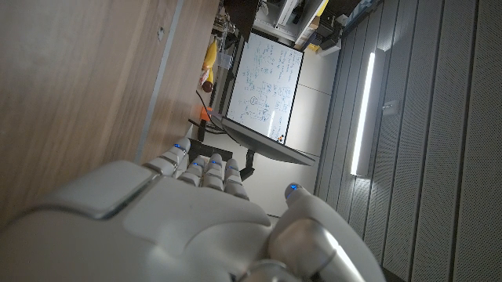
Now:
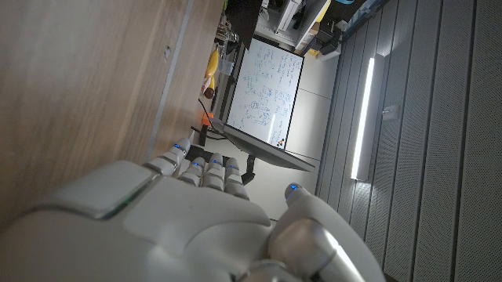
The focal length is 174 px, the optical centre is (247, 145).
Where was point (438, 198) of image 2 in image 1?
[438, 193]
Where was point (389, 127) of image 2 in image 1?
[389, 122]
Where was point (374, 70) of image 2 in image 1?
[375, 65]
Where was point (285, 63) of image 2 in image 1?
[285, 59]
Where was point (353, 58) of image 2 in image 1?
[353, 53]
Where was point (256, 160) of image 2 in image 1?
[256, 155]
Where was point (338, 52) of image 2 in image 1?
[338, 47]
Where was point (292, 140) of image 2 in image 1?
[291, 136]
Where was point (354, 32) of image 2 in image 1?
[354, 27]
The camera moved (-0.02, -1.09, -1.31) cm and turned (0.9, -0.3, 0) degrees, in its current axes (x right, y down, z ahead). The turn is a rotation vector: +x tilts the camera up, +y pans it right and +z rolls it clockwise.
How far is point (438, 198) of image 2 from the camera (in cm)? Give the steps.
In image 1: (438, 193)
Lens distortion: small
Without the rotation = (438, 193) rotated by (-0.9, 0.3, 0) degrees = (441, 196)
Parallax in x = 441 − 438 = 3 px, too small to triangulate
Depth ≈ 110.7 cm
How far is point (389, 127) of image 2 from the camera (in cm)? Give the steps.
In image 1: (389, 122)
Lens distortion: small
Without the rotation = (389, 122) rotated by (-0.9, 0.3, 0) degrees = (390, 125)
Parallax in y = 125 − 127 = -2 px, too small to triangulate
Depth ≈ 155.9 cm
